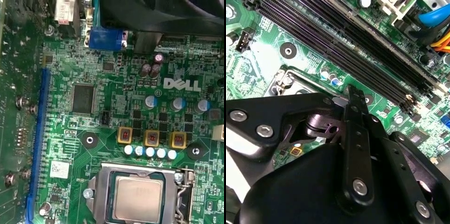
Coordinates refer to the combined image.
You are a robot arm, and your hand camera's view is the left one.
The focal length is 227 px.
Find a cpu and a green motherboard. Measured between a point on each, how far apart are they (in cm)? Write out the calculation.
Cpu: at (137, 198), depth ≈ 15.6 cm
Green motherboard: at (92, 74), depth ≈ 16.6 cm
Gap in the image plane ≈ 9.3 cm
Depth gap = 16.6 − 15.6 = 1.0 cm
Distance = √(gap in the image plane² + depth gap²) = √(9.3² + 1.0²) = 9.4 cm
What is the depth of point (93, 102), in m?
0.164
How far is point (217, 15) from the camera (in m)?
0.104
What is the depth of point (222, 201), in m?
0.156
